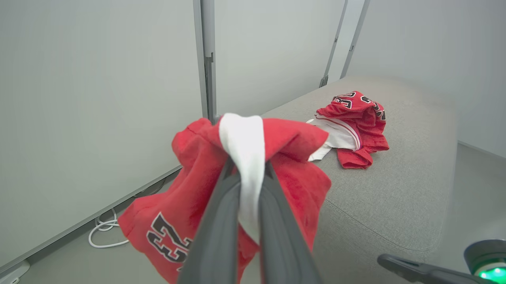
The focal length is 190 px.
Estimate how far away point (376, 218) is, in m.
0.357
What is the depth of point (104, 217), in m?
0.671
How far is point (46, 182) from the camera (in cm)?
47.4
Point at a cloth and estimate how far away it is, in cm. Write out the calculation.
Location: (352, 118)
Edge pixels: (346, 94), (349, 168)
Span in the image = sqrt((349 - 346)**2 + (168 - 94)**2) = 74 px
Real span ~ 17.3 cm
Depth = focal length * real span / span in the image = 190 * 17.3 / 74 = 44.4 cm
